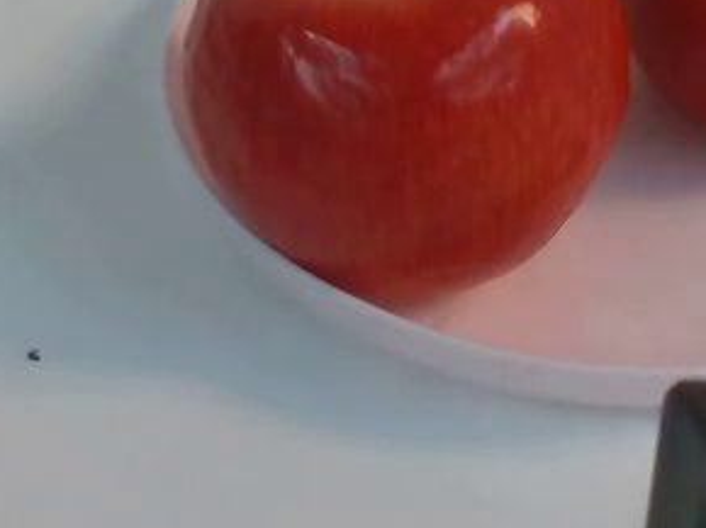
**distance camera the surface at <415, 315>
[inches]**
Close to 11.5 inches.

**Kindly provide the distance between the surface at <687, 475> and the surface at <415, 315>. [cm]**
~18.6 centimeters

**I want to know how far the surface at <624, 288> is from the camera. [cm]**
Somewhere near 29.5 centimeters.

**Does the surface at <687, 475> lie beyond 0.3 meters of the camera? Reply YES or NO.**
NO.

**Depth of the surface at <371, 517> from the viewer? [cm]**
The camera is 26.0 centimeters from the surface at <371, 517>.

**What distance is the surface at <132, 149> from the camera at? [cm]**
Depth: 32.7 centimeters.

